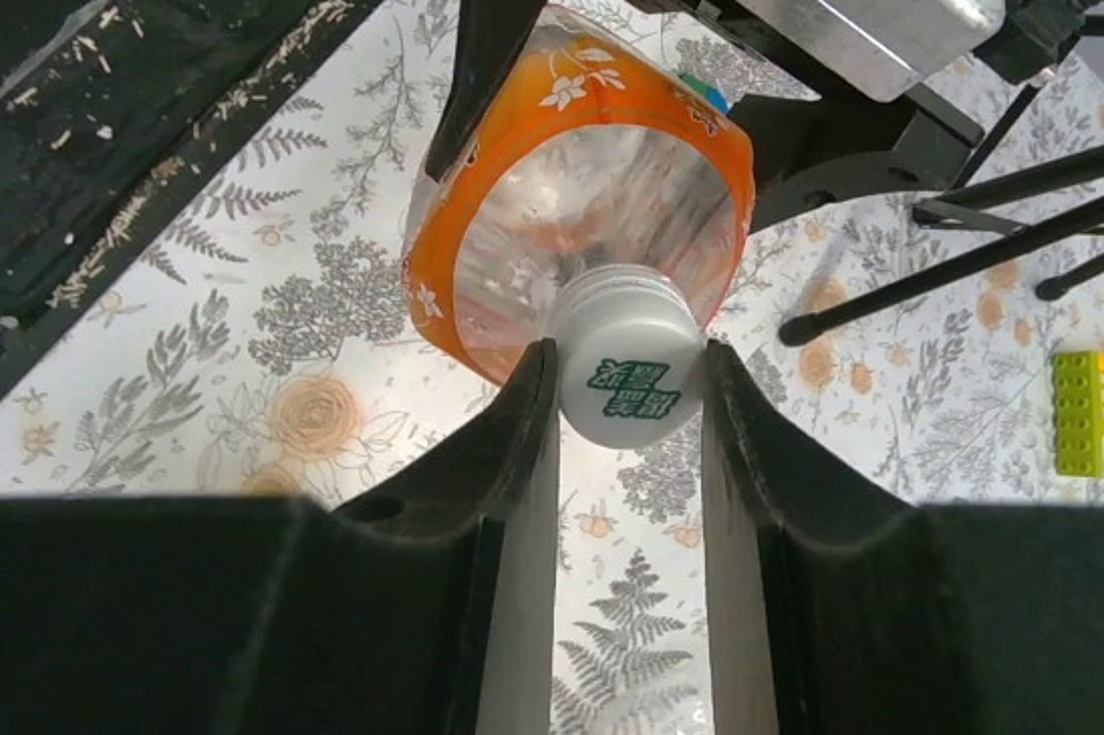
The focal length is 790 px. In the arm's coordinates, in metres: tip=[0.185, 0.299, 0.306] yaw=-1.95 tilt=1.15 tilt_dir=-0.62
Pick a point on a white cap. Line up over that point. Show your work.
White cap: at (625, 331)
Spot straight below the gripper: (638, 362)
Offset right in the image ≈ -0.008 m
Offset up in the image ≈ 0.004 m
Image right, in the arm's axes = (cos(yaw), sin(yaw)) = (cos(-1.95), sin(-1.95)) = (-0.370, -0.929)
Image up, in the arm's axes = (-sin(yaw), cos(yaw)) = (0.929, -0.370)
Move = offset right × image right + offset up × image up = -0.008 × (-0.370, -0.929) + 0.004 × (0.929, -0.370) = (0.007, 0.006) m
Target = tip + move = (0.185, 0.299) + (0.007, 0.006) = (0.192, 0.305) m
Distance to move = √(0.007² + 0.006²) = 0.009 m
Lined up already (within 0.02 m)? 0.009 < 0.02, so yes
